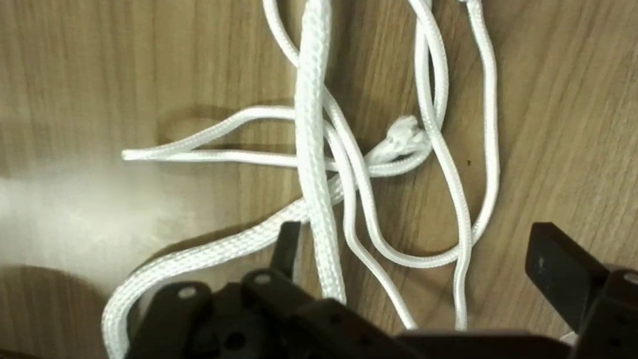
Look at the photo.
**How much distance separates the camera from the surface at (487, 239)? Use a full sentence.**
From the viewpoint of this photo, the surface at (487, 239) is 24.0 centimeters away.

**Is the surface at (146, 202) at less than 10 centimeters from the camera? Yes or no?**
No.

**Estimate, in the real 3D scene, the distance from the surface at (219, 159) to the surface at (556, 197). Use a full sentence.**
The direct distance between the surface at (219, 159) and the surface at (556, 197) works out to 18.6 centimeters.

